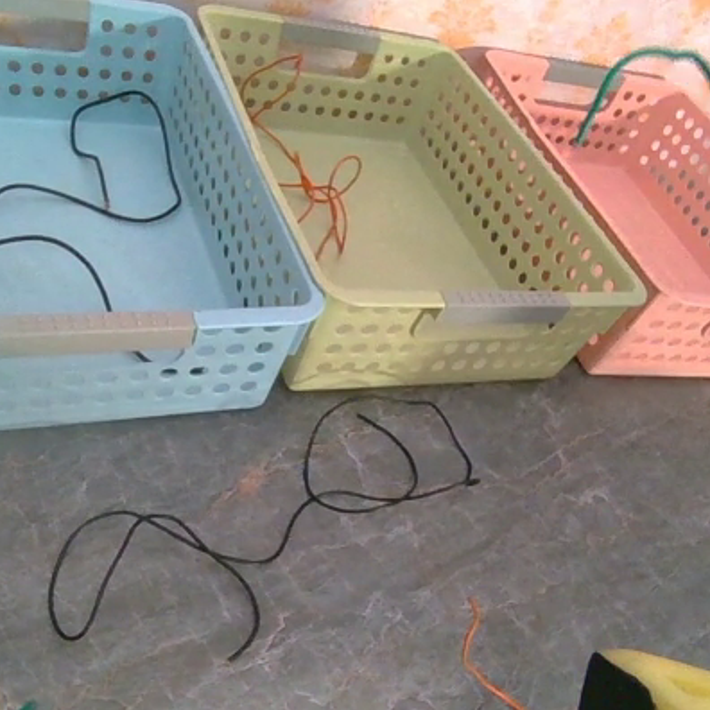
After a horizontal flip (left swapped with right), which half of the image would the part of the yellow-green basket at pixel (502, 337) be in, right or left?
left
After a left-right mirror of this image, would the part of the yellow-green basket at pixel (502, 337) sit in the right or left half?
left
